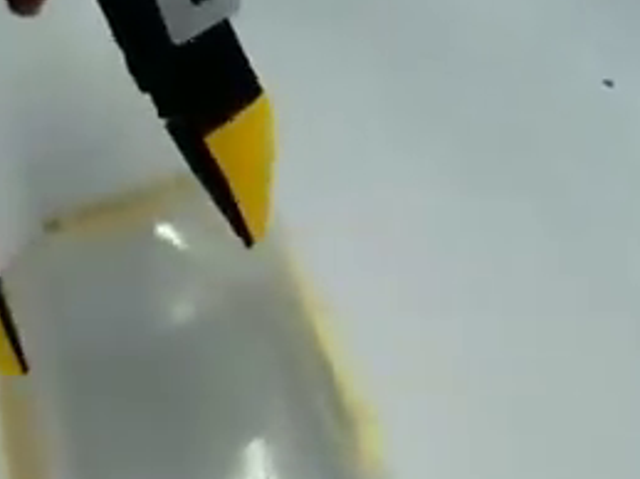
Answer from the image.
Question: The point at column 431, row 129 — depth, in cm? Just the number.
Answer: 32.4

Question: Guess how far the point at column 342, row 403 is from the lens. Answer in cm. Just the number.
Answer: 22.9

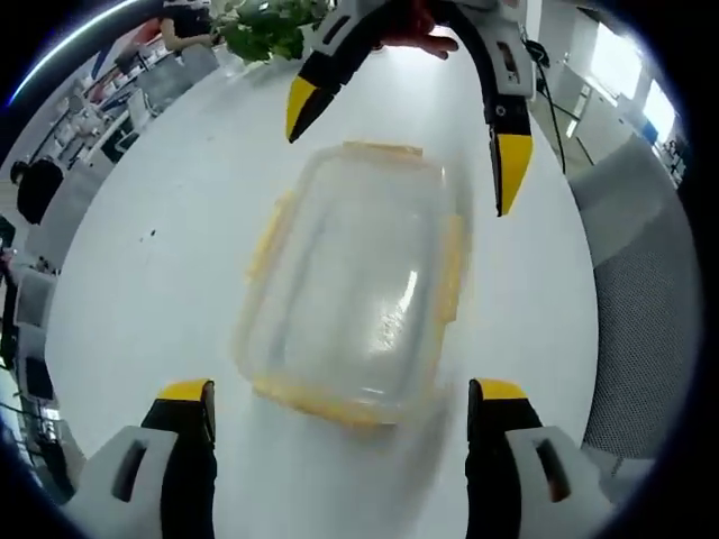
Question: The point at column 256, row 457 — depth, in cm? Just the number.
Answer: 14.3

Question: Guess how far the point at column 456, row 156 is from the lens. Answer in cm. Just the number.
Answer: 24.5

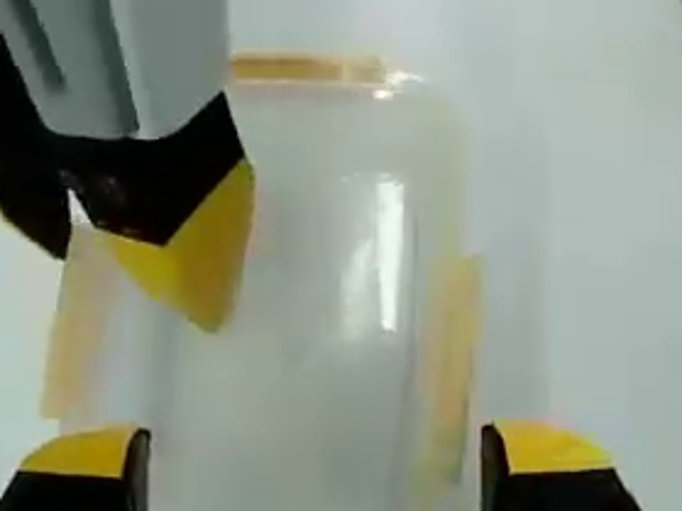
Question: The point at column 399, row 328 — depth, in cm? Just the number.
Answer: 20.2

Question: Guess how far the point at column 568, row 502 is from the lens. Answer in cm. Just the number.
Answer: 7.5

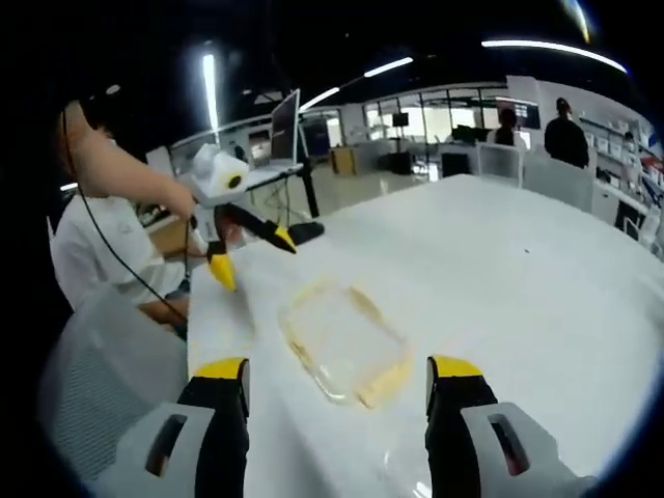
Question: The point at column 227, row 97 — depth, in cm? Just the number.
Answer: 326.1

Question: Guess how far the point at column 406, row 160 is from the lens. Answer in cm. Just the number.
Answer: 401.6

